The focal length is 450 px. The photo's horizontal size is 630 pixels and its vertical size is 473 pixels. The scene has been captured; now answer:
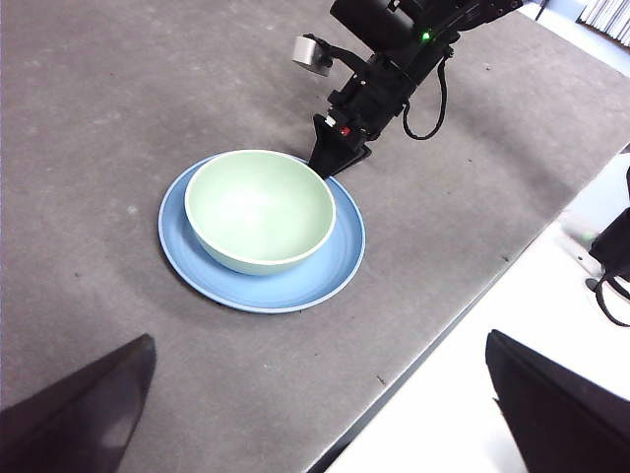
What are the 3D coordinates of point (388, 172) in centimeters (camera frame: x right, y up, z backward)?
(8.2, 8.0, -55.4)

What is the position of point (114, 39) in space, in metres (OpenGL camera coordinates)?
(-0.280, 0.266, -0.606)

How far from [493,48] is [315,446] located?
0.761m

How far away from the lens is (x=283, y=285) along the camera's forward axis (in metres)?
0.419

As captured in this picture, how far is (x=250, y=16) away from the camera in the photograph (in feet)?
2.342

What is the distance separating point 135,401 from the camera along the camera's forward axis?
0.362 ft

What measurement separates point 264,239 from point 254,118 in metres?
0.199

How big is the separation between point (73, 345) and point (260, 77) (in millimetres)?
423

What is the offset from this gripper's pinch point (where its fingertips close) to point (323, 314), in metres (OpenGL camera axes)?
(0.000, -0.043, -0.292)

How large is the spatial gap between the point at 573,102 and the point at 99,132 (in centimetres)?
72.6

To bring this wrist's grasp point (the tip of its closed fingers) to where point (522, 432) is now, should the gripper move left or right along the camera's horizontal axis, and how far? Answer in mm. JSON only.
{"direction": "right", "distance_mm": 45}

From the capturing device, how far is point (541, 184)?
60.3 cm

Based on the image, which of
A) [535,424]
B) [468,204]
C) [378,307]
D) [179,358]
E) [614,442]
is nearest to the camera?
[614,442]

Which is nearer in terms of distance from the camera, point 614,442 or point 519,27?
point 614,442

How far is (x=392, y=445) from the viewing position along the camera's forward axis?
35.7 centimetres

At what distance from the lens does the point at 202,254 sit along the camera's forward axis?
0.416 metres

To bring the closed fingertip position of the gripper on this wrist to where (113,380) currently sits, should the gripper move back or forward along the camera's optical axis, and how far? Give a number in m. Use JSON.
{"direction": "back", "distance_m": 0.023}

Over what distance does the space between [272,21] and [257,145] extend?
11.67 inches

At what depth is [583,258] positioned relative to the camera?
0.527 m

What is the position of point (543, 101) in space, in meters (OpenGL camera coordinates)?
(0.364, 0.222, -0.740)

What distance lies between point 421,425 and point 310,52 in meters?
0.355

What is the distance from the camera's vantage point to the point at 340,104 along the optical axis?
1.521 ft

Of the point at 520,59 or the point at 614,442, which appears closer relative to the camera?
the point at 614,442

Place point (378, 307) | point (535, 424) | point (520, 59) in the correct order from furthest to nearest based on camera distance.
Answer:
1. point (520, 59)
2. point (378, 307)
3. point (535, 424)

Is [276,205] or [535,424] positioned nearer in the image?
[535,424]

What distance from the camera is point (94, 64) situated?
566 millimetres

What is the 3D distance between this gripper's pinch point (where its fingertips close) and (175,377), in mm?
271
